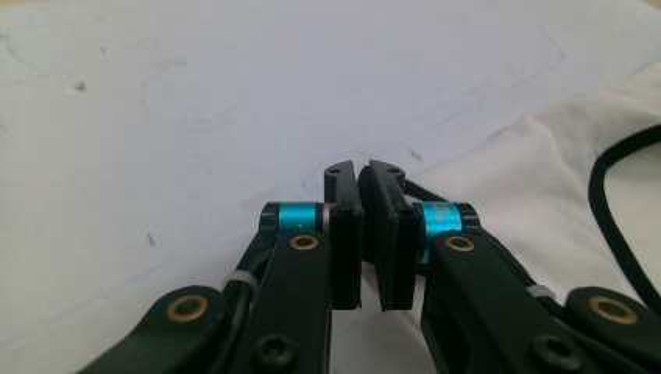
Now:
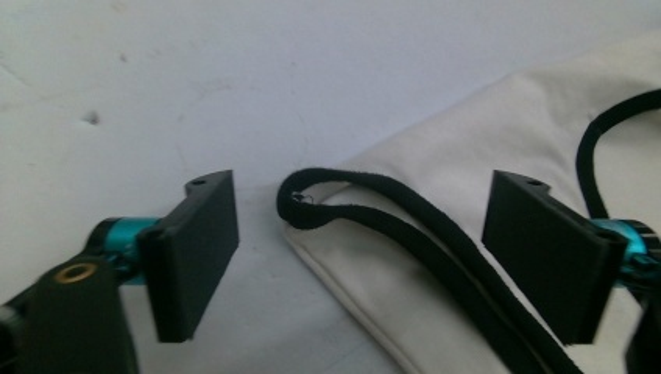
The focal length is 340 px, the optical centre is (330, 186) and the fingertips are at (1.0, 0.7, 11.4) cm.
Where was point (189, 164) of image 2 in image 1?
[151, 111]
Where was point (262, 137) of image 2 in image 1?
[206, 93]
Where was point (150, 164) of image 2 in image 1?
[122, 112]
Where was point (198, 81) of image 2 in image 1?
[158, 61]
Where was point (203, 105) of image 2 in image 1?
[162, 75]
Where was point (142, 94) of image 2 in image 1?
[116, 71]
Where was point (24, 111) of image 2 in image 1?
[31, 84]
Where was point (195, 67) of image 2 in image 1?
[157, 53]
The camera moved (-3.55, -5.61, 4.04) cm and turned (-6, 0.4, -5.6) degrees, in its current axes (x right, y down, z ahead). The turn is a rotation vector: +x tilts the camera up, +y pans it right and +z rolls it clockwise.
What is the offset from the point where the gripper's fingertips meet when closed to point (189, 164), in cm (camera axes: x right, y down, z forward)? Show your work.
Same point in image 1: (151, 111)
Lens distortion: small
Corrected for the turn = (151, 111) rotated by (6, -0.4, 5.6) degrees = (152, 54)
Shift in y = 54 − 164 = -110 px
Pixels from centre = 54 − 186 = -132 px
Depth = (focal length × move down − pixels from centre × move ahead) / shift = (340 × (-5.61) − (-132) × 4.04) / (-110) = (-1907.4 − (-533.28)) / (-110) = -1374.12 / (-110) = 12.5 cm
Right of the camera = (x − centre x) × depth / focal length = (189 − 330) × 12.5 / 340 = -5.2 cm
Down from the camera = (y − centre y) × depth / focal length = (164 − 186) × 12.5 / 340 = -0.8 cm
From the fingertips = (right, down, depth) − fingertips = (-5.2, -0.8, 12.5) − (1.0, 0.7, 11.4) = (-6.2, -1.5, 1.1) cm
Between the fingers? no
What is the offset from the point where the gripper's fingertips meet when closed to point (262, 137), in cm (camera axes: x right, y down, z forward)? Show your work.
Same point in image 1: (206, 93)
Lens distortion: small
Corrected for the turn = (206, 93) rotated by (6, -0.4, 5.6) degrees = (210, 41)
Shift in y = 41 − 137 = -96 px
Pixels from centre = 41 − 186 = -145 px
Depth = (focal length × move down − pixels from centre × move ahead) / shift = (340 × (-5.61) − (-145) × 4.04) / (-96) = (-1907.4 − (-585.8)) / (-96) = -1321.6 / (-96) = 13.8 cm
Right of the camera = (x − centre x) × depth / focal length = (262 − 330) × 13.8 / 340 = -2.8 cm
Down from the camera = (y − centre y) × depth / focal length = (137 − 186) × 13.8 / 340 = -2.0 cm
From the fingertips = (right, down, depth) − fingertips = (-2.8, -2.0, 13.8) − (1.0, 0.7, 11.4) = (-3.8, -2.7, 2.4) cm
Between the fingers? no
